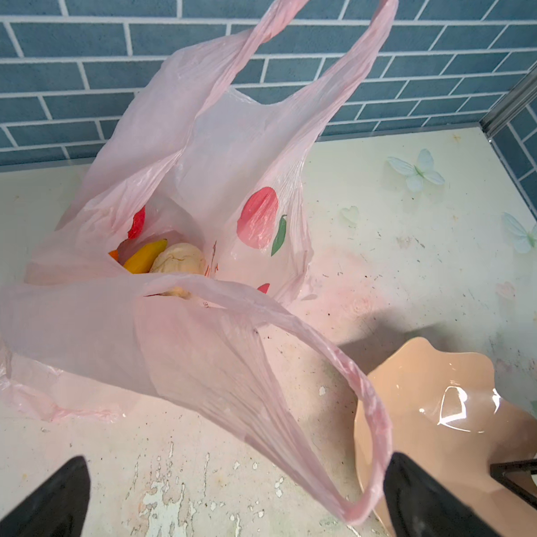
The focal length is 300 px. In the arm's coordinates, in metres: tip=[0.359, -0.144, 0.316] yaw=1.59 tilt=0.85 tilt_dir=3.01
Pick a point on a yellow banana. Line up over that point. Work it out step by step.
Yellow banana: pixel (145, 255)
Spot straight below the gripper: (189, 433)
Gap right in the picture ~ -0.076 m
Gap up in the picture ~ 0.219 m
Picture right, in the arm's axes = (cos(yaw), sin(yaw)) = (cos(1.59), sin(1.59)) = (-0.019, 1.000)
Picture up, in the arm's axes = (-sin(yaw), cos(yaw)) = (-1.000, -0.019)
Move = gap right * picture right + gap up * picture up = -0.076 * (-0.019, 1.000) + 0.219 * (-1.000, -0.019) = (-0.218, -0.080) m
New position = tip + move = (0.359, -0.144) + (-0.218, -0.080) = (0.141, -0.224) m
Length of the move = sqrt((-0.218)**2 + (-0.080)**2) = 0.232 m
Already lined up (within 0.02 m)? 0.232 >= 0.02, so no
